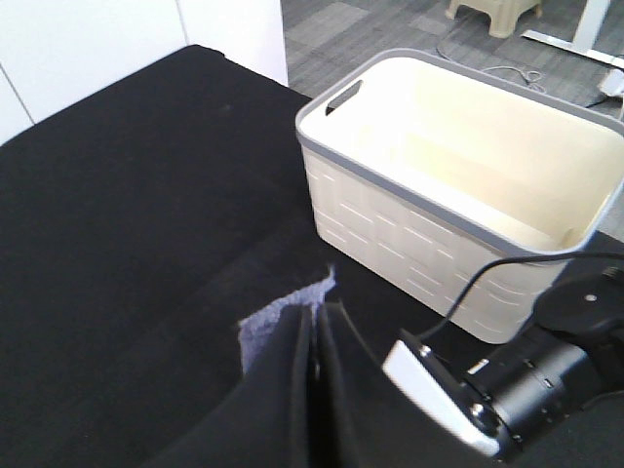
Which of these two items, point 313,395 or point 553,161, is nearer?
point 313,395

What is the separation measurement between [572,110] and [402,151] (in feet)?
0.906

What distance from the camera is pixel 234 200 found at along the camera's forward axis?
810 millimetres

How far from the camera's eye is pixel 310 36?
8.619ft

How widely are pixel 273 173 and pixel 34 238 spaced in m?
0.397

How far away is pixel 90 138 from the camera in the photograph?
3.100ft

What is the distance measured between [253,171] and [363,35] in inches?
78.41

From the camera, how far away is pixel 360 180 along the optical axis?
0.576 m

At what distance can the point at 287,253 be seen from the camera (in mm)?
726

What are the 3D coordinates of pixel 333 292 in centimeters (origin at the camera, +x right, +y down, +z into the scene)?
(3.3, 11.3, 67.3)

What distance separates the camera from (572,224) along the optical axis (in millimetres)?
660

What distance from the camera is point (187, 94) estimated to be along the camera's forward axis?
1.034 m

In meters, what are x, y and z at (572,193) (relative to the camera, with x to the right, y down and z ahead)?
(0.348, -0.025, 0.644)

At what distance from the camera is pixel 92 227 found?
0.783 m

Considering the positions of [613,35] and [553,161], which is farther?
[613,35]

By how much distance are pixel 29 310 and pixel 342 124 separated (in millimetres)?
517

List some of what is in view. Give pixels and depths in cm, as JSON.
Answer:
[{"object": "cream basket", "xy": [458, 166], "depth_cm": 75.5}]
